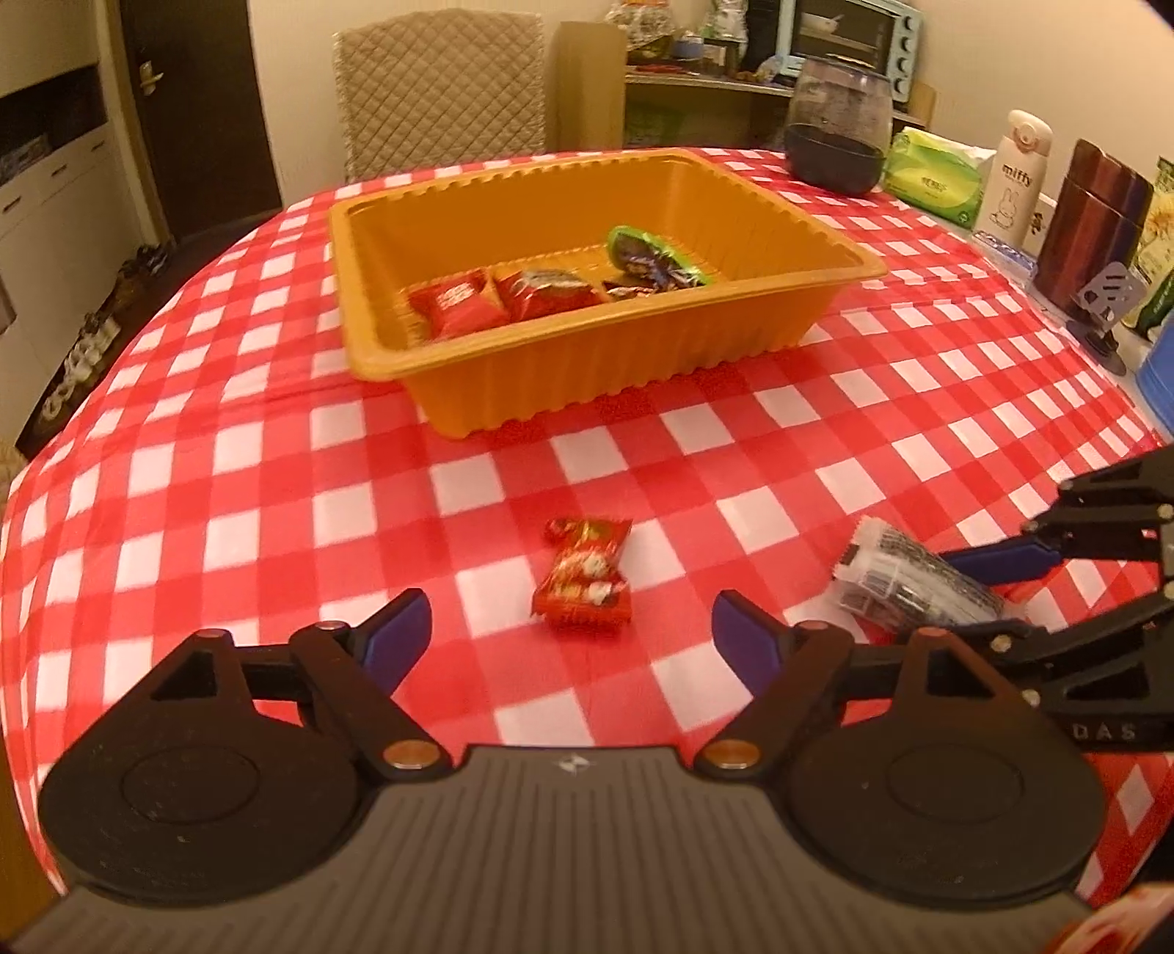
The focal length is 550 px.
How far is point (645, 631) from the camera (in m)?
0.187
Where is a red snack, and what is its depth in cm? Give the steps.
Location: (532, 293)
Opposite edges: (501, 300), (585, 281)
Apparent size = √((585 - 501)² + (300 - 281)²) = 86 px
True size ≈ 4.6 cm
Distance from the camera = focal length · true size / apparent size = 550 · 4.6 / 86 = 29.4 cm
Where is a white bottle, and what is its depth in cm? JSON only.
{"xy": [1012, 213], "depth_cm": 42.9}
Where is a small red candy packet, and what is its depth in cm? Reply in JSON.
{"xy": [585, 588], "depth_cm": 18.2}
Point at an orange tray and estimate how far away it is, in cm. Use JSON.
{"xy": [417, 233], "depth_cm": 33.1}
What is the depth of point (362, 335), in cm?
19.2
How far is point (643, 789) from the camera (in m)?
0.054
